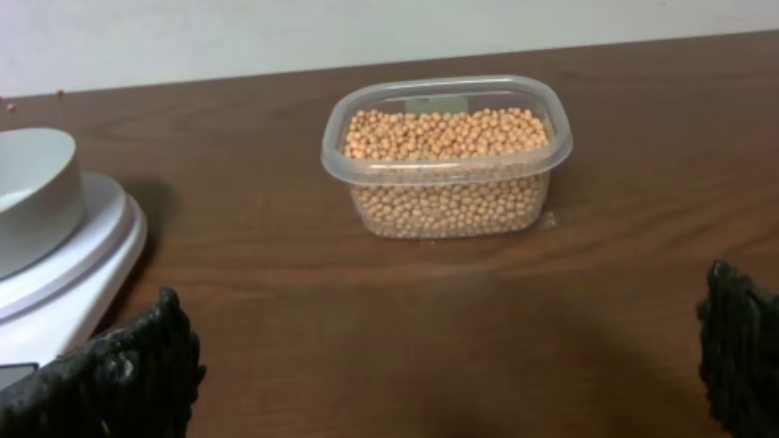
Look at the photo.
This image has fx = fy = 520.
- Is the gap between the fingertips and the bowl near (5,176) smaller than 18 cm?
1) No
2) Yes
- 1
- Is the gripper going to be short of the scale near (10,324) even after moving 7 cm in the direction it points?
1) Yes
2) No
- 1
- What's the sideways correction so the jaws line up with the scale?
1) left: 23.7 cm
2) right: 23.7 cm
- 1
